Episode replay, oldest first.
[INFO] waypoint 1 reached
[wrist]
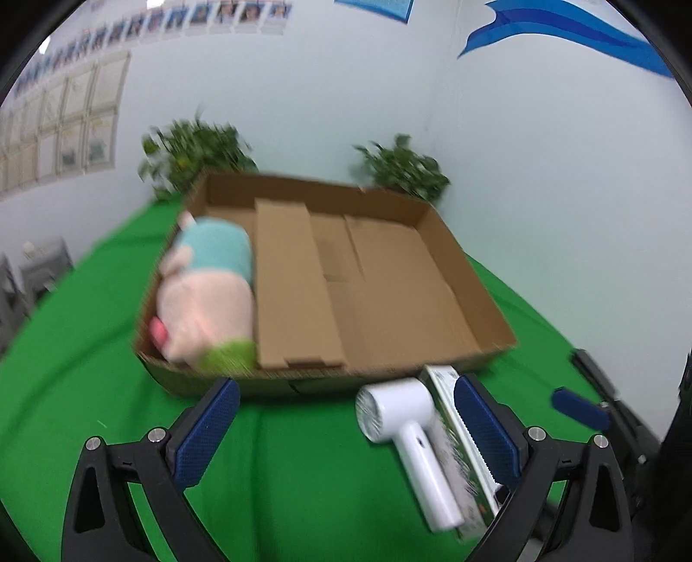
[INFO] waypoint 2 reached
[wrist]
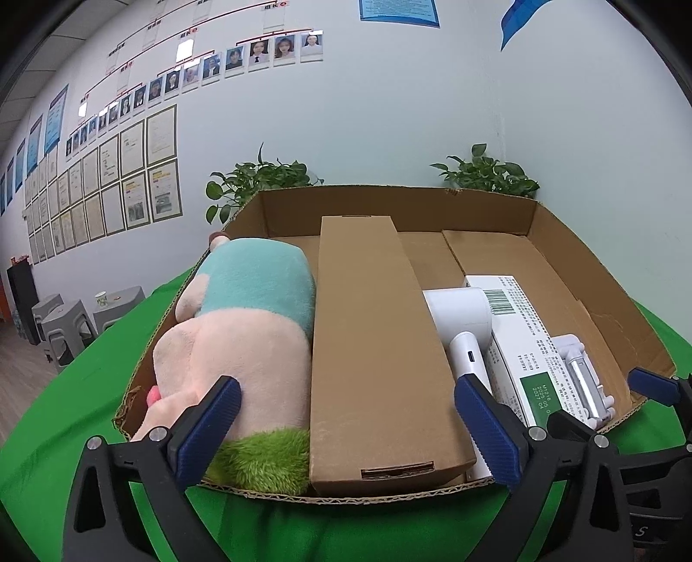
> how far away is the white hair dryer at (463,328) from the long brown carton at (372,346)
8.2 cm
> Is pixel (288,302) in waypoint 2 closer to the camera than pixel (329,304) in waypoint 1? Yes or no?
Yes
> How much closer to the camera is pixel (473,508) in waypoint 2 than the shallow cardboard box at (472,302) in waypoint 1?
30.6 cm
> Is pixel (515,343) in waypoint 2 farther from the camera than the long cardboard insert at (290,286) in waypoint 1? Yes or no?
No
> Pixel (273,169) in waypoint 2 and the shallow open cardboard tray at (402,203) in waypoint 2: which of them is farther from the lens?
Pixel (273,169) in waypoint 2
